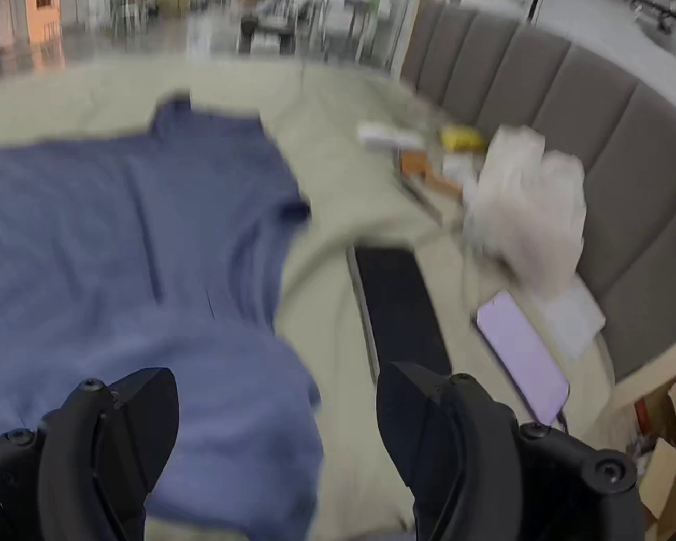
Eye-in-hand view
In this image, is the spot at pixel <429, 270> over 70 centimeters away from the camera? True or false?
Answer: false
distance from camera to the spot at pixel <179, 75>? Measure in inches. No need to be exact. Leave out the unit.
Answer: 22
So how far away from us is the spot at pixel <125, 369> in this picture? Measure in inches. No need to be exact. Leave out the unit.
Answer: 7
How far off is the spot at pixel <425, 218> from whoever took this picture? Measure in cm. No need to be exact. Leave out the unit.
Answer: 40
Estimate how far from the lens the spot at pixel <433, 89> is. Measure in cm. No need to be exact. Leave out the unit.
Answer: 75
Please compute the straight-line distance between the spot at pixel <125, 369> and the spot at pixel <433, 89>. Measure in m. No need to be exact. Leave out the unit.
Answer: 0.95
